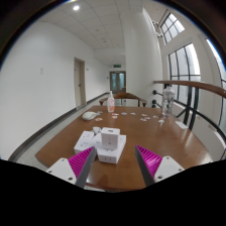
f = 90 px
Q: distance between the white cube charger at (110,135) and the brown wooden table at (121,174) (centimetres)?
From the white cube charger at (110,135) to the brown wooden table at (121,174) it is 10.2 centimeters.
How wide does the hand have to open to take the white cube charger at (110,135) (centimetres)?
Measured across, the white cube charger at (110,135) comes to 4.0 centimeters.
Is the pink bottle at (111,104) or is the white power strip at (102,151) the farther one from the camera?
Out of the pink bottle at (111,104) and the white power strip at (102,151), the one further from the camera is the pink bottle.
